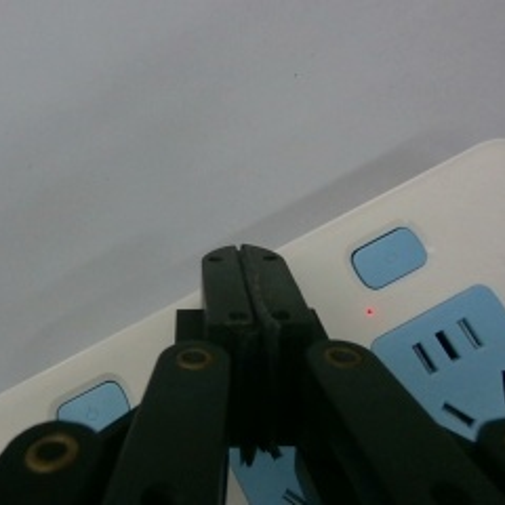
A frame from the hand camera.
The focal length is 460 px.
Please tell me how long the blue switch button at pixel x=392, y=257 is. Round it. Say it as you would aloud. two centimetres
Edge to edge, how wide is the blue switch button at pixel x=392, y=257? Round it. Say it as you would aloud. one centimetre
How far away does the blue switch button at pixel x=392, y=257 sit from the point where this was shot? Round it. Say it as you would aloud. twelve centimetres
